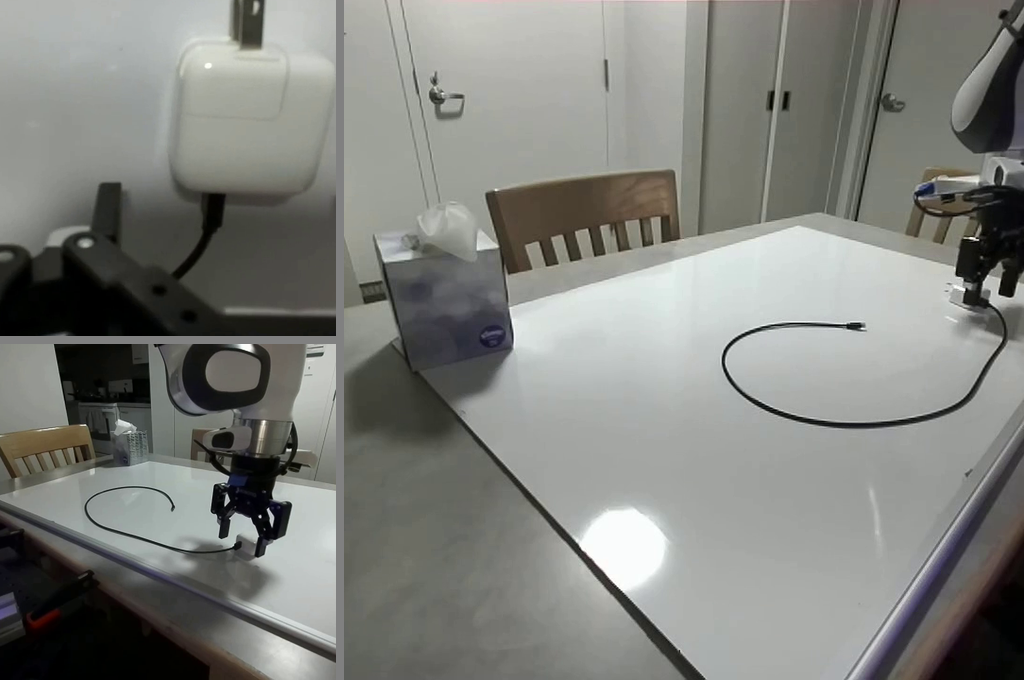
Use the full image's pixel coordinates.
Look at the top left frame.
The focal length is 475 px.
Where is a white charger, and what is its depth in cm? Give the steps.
Pixel: (250, 131)
Edge pixels: (175, 93), (330, 110)
Span in pixels = sqrt((330 - 175)^2 + (110 - 93)^2) = 156 px
True span ≈ 4.5 cm
Depth = focal length * true span / span in pixels = 475 * 4.5 / 156 = 13.7 cm
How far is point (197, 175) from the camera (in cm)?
14.6
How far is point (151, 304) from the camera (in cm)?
8.8
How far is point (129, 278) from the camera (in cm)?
9.6
